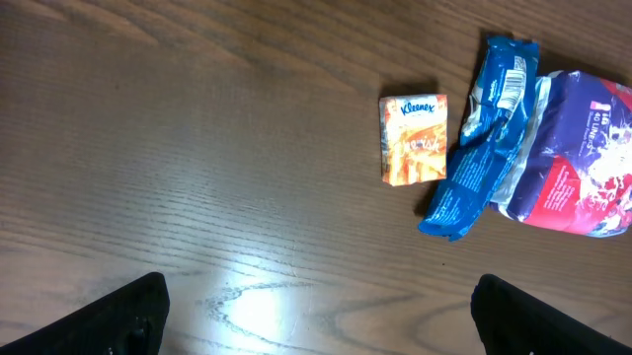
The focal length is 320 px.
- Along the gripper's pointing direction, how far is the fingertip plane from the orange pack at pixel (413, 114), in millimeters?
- 185 mm
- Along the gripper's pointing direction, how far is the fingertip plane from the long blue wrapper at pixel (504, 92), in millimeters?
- 202 mm
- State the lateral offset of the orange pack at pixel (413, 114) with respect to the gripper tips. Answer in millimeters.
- 77 mm to the right
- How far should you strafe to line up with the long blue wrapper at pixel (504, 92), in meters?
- 0.156 m to the right
